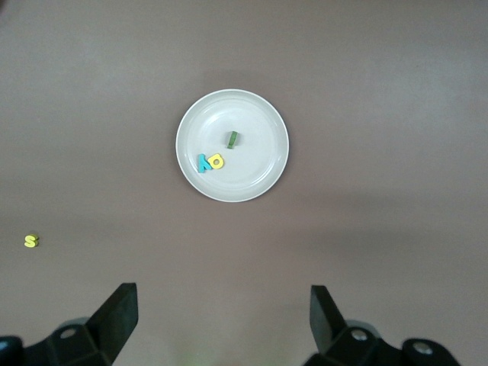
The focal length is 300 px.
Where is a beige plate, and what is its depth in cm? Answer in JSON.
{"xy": [255, 163], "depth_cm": 54.6}
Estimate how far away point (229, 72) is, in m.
0.52
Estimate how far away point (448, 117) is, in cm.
53.8
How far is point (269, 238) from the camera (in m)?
0.58
